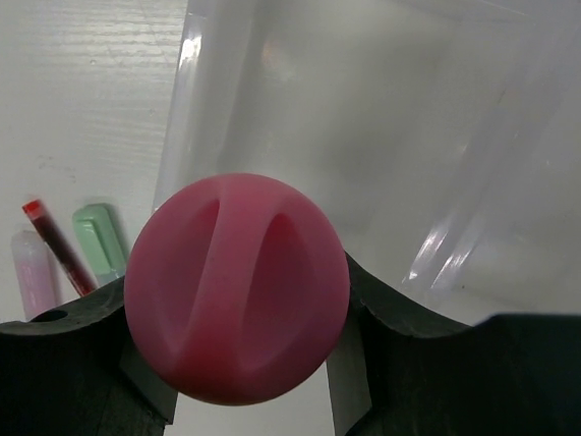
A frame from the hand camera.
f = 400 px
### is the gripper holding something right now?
Yes, a pink object.

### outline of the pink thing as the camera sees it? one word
Round

### How far back from the lens is the tray at pixel (177, 134)?
9.5 inches.

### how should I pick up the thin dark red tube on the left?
Close the jaws gently across its narrow width so it doesn't roll or slip.

### Does the item at pixel (235, 288) measure less than 1 inch from side to side? Write 1 for yes and 0 for no.
0

